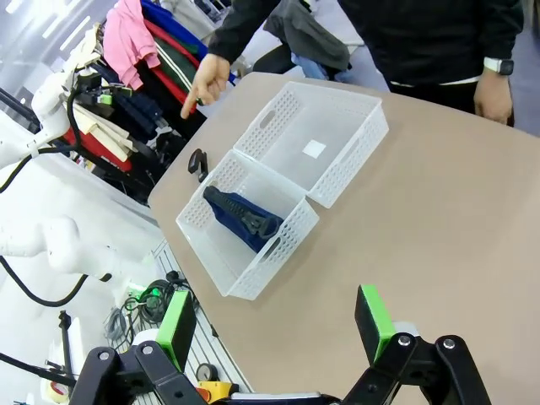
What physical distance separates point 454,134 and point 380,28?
0.27 metres

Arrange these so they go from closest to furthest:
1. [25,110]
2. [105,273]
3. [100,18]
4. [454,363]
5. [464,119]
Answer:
[454,363], [464,119], [105,273], [25,110], [100,18]

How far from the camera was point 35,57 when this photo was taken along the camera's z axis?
11.961ft

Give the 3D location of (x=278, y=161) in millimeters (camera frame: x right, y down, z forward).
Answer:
(20, -106, 687)

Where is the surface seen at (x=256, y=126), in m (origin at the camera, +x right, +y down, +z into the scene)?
(-0.031, -0.191, 0.696)

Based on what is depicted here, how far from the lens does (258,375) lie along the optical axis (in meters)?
0.45

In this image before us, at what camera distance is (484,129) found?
1.339 ft

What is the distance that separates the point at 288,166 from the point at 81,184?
1785 mm

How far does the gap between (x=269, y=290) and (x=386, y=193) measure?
26.0 centimetres

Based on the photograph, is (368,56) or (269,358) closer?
(269,358)

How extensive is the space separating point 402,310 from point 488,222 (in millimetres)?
173

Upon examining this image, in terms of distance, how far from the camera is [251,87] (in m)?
0.98

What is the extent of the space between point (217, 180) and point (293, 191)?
230mm

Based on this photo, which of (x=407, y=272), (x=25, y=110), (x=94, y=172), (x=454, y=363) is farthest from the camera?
(x=94, y=172)

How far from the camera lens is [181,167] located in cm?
98.4

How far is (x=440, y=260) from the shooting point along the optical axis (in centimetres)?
37.2

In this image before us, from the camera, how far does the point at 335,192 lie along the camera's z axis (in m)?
0.52

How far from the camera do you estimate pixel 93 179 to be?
2.07 metres

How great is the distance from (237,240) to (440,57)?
1.870ft

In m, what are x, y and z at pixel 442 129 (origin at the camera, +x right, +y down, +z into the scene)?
(0.299, -0.137, 0.461)

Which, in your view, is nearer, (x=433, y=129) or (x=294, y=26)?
(x=433, y=129)

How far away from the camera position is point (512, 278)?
29.4cm

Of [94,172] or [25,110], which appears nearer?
[25,110]
